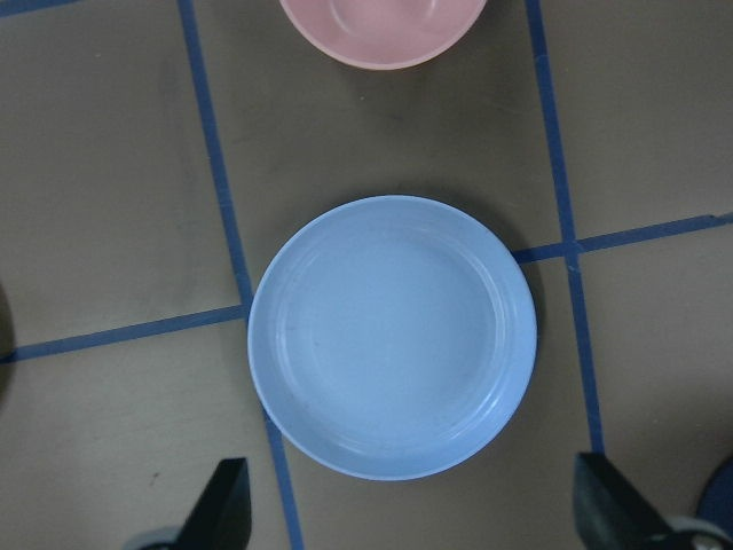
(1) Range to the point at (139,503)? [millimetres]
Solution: 405 mm
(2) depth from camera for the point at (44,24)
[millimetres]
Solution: 370 mm
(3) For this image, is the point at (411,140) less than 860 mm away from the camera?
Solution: yes
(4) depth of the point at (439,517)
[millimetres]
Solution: 410 mm
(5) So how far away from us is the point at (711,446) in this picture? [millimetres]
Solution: 406 mm
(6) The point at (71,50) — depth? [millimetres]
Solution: 372 mm
